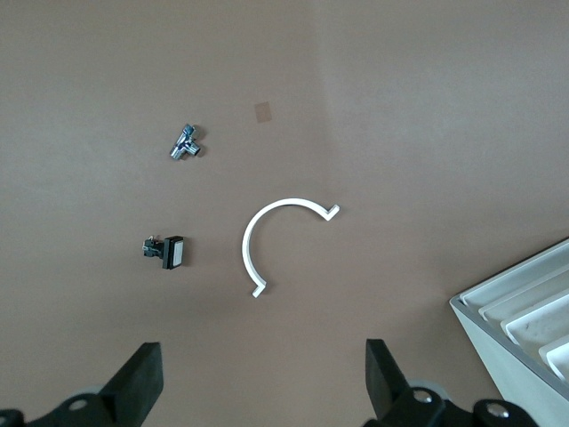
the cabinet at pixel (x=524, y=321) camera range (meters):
0.41
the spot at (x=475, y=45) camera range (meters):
0.52
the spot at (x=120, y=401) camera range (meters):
0.11
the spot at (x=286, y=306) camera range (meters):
0.58
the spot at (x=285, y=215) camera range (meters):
0.56
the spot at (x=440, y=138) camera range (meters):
0.54
